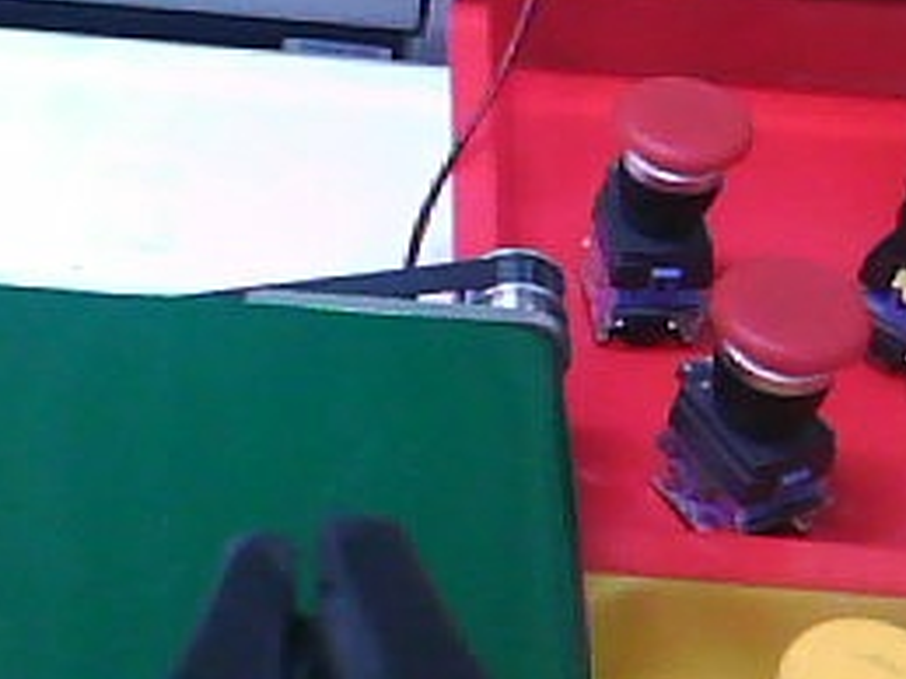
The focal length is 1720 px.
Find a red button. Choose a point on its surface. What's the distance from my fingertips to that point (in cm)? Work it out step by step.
Where the fingertips would meet: pixel (342, 667), depth ≈ 11.7 cm
Red button: pixel (785, 313), depth ≈ 40.9 cm
Forward = object depth - fingertip depth = 40.9 - 11.7 = 29.2 cm
Right of the fingertips ≈ 11.2 cm
Down from the fingertips ≈ -0.4 cm
Straight-line distance = √(forward² + right² + down²) = √(29.2² + 11.2² + (-0.4)²) = 31.3 cm
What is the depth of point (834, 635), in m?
0.35
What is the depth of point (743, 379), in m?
0.41
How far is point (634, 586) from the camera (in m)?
0.41
